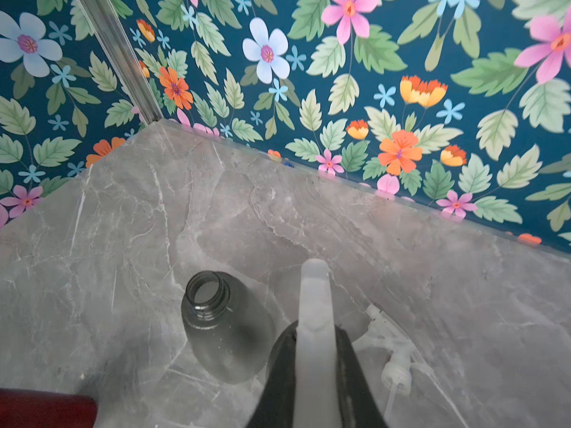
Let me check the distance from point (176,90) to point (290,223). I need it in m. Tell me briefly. About 0.391 m apart.
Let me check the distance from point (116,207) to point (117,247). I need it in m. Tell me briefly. About 0.087 m apart.
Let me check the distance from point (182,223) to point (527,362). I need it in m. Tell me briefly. About 0.515 m apart.
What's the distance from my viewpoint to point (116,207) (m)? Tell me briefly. Estimated at 0.453 m.
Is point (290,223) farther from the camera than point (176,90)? nope
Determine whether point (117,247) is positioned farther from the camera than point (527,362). yep
